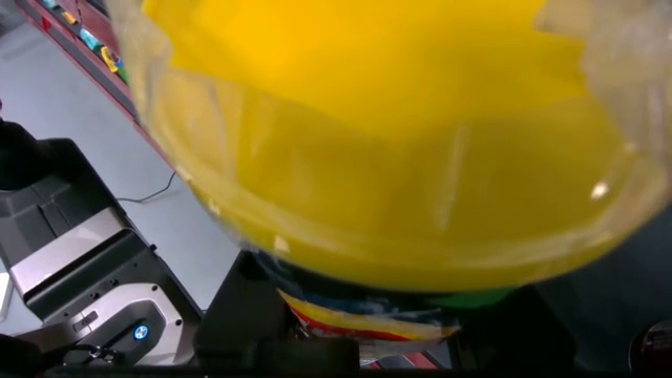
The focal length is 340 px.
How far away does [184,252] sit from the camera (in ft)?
4.179

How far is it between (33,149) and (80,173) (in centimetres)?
6.6

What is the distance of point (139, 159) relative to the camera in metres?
1.417

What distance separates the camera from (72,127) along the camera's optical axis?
150.6 cm

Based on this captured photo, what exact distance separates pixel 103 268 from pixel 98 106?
1416mm

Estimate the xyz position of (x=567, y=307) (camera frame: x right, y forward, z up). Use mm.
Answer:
(143, 212, -72)

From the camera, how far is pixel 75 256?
44.5 centimetres

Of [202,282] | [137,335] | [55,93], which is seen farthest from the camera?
[55,93]

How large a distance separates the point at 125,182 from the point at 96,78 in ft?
1.964

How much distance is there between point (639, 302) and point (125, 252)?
0.536m

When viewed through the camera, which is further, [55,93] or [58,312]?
[55,93]

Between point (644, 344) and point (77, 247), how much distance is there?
1.888 feet

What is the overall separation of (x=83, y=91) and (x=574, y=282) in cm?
197.5

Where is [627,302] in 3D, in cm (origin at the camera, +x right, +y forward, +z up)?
(17.5, 20.7, -6.8)

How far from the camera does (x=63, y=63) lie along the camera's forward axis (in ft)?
5.505

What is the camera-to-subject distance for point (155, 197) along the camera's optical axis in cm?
139.3

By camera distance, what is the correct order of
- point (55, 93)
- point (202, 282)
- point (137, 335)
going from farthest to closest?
point (55, 93), point (202, 282), point (137, 335)

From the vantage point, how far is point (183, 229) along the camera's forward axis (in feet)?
4.312

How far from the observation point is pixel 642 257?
219 millimetres

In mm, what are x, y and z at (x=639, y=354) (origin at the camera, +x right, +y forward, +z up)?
(170, 193, -92)

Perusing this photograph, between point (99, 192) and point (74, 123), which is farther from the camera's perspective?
point (74, 123)

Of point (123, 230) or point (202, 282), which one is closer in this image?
point (123, 230)

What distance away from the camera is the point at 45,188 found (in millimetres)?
501
